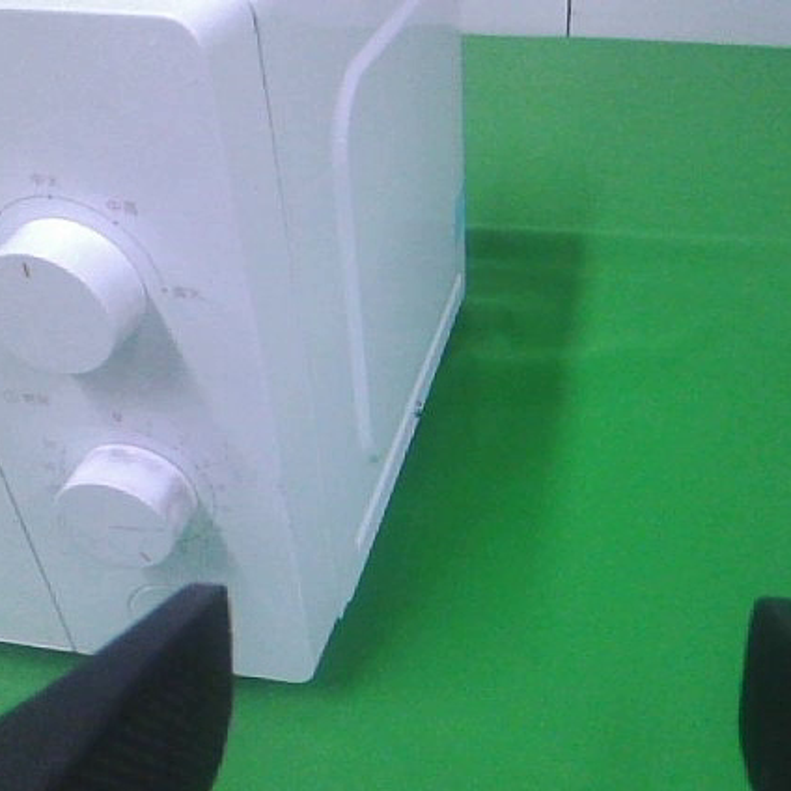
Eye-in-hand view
> The microwave at (183, 209) sits on which side of the fingers, left or right?
(A) right
(B) left
(B) left
> What is the fingertip distance to the round button at (58, 293)?
(A) 16.6 centimetres
(B) 28.2 centimetres
(C) 5.7 centimetres
(D) 9.7 centimetres
(A) 16.6 centimetres
> Along the gripper's pointing direction, would the microwave at (183, 209) lie beyond a 9 centimetres advance?
(A) Yes
(B) No
(A) Yes
